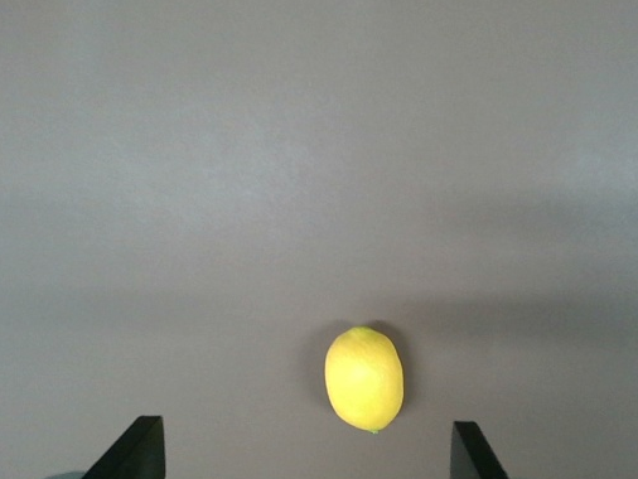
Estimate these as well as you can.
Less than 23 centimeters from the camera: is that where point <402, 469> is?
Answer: no
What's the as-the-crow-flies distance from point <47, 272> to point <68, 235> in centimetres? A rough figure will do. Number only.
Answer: 4
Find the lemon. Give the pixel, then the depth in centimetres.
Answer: <365, 378>, 37 centimeters
